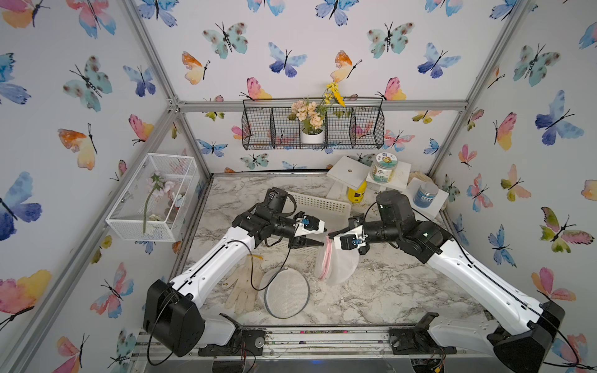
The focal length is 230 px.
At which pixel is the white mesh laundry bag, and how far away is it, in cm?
(287, 292), 80.8 cm
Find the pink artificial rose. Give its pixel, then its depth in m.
(157, 186), 0.760 m
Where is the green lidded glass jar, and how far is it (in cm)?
(382, 171), 84.5 cm
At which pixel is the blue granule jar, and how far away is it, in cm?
(425, 195), 85.3 cm
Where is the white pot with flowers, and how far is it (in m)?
(309, 115), 0.825 m
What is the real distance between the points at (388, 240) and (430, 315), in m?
0.31
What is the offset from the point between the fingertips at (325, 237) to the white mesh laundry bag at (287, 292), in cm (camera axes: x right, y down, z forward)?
-12.3, 20.8, 10.4
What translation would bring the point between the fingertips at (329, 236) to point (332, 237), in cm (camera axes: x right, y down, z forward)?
0.6, 0.0, -1.6
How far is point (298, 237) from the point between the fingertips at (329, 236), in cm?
9.1
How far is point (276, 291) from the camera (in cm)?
78.8
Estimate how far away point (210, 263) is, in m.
0.47
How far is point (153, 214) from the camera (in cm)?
67.9
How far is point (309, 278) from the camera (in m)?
0.89
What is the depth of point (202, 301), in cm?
44.0
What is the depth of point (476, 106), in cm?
93.5
